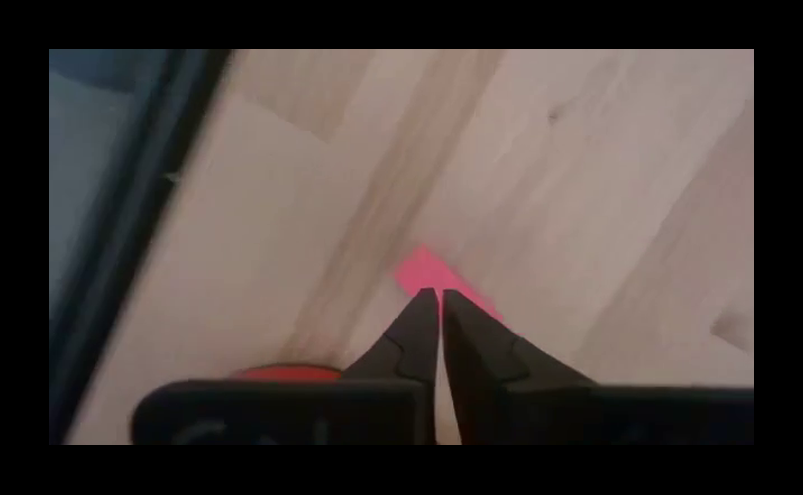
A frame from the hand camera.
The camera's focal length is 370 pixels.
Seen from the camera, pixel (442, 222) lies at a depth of 15.7 centimetres.
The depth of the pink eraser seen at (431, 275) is 16.1 centimetres.
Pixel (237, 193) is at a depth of 15.7 centimetres.
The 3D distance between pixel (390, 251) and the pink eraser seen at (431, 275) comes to 2.0 centimetres.
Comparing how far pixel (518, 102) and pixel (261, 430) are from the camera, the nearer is pixel (261, 430).
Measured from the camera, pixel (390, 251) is 16.0 centimetres away.
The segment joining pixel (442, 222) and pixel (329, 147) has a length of 5.7 centimetres.
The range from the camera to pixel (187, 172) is 15.6 centimetres.
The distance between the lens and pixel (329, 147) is 15.2 centimetres.
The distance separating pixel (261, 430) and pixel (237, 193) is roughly 13.8 centimetres.
